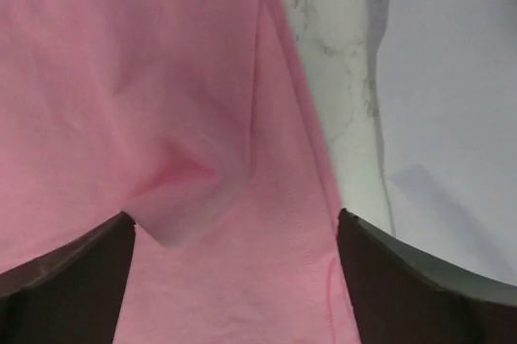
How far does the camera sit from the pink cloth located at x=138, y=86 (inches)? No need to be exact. approximately 7in
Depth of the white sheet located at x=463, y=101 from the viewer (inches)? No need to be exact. approximately 7in
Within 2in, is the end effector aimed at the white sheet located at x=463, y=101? no
